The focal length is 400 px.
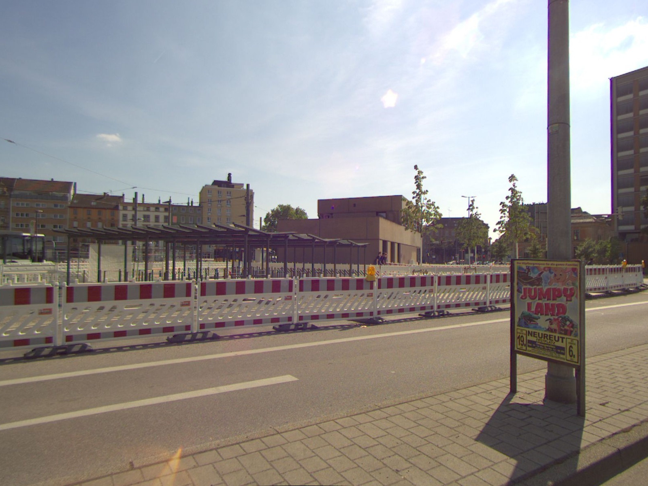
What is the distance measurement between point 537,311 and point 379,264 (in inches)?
961

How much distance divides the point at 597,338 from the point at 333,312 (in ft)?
16.2

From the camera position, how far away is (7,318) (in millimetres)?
9463

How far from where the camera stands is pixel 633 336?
261 inches

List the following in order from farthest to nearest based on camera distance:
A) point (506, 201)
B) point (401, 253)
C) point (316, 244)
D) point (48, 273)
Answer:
point (401, 253)
point (316, 244)
point (506, 201)
point (48, 273)

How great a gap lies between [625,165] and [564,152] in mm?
98976

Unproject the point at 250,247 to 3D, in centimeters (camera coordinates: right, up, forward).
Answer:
(-596, -34, 3181)

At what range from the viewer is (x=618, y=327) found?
26.8 feet

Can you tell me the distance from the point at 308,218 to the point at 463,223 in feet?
40.3

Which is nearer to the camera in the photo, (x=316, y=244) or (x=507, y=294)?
(x=507, y=294)

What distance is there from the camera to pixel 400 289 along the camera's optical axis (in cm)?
1586

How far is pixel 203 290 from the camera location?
7471 millimetres

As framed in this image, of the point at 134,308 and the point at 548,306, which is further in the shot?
the point at 134,308

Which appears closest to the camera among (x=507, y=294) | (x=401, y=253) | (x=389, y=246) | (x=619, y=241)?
(x=507, y=294)

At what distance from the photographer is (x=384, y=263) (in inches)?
1109

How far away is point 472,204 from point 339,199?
16305mm

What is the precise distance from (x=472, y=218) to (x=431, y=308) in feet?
64.8

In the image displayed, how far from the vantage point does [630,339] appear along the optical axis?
20.4ft

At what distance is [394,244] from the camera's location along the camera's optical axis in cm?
3779

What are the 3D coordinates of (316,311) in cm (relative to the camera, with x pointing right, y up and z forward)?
(-17, -147, 894)

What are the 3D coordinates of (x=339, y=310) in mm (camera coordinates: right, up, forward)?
(345, -1495, 9239)

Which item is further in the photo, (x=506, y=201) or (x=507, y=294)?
(x=506, y=201)

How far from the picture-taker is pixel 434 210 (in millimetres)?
19204
